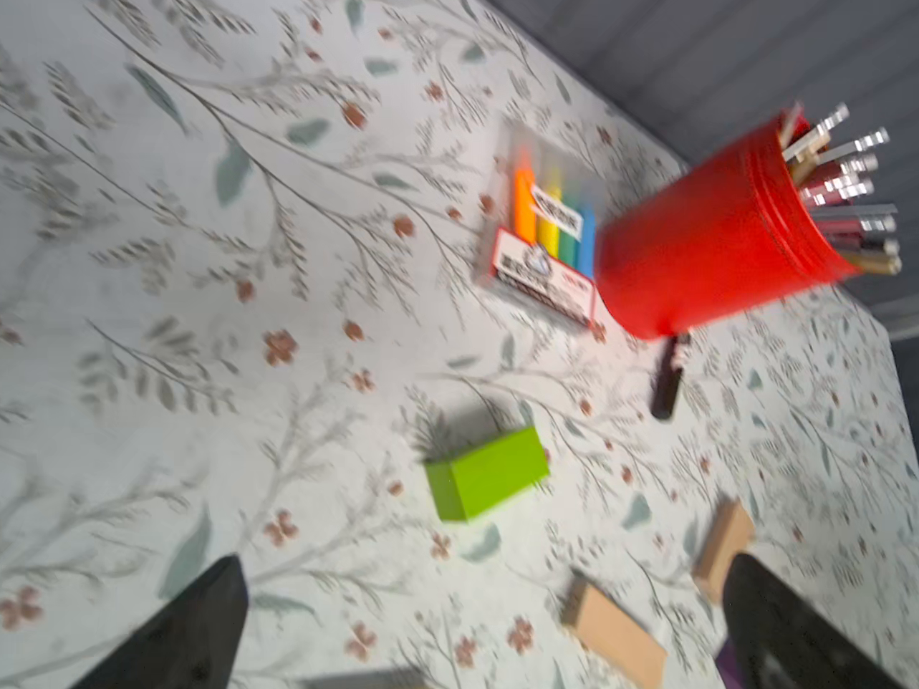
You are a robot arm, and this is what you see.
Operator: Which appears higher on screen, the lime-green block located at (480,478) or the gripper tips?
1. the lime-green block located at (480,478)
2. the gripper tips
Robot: 1
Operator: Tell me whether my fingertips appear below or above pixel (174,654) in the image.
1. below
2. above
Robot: 2
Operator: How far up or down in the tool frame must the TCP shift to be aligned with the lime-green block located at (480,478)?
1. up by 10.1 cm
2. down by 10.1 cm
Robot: 2
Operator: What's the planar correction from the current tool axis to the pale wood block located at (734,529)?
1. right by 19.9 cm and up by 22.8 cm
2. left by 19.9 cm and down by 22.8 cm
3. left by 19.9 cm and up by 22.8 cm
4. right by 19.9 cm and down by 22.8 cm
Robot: 4
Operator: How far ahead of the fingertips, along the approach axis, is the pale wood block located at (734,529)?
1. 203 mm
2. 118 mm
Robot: 1
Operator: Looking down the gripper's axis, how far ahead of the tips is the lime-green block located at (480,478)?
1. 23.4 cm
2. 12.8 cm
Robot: 2
